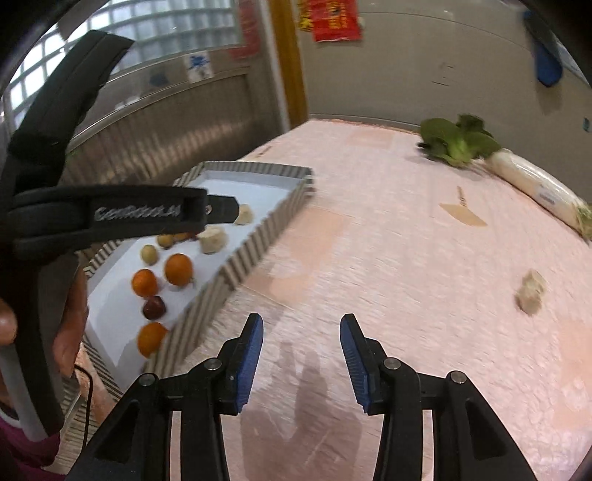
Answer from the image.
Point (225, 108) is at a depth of 0.490 m.
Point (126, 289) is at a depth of 0.229 m.
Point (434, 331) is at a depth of 0.156 m.
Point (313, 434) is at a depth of 0.121 m.
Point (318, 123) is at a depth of 0.561 m.
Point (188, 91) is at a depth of 0.377 m.
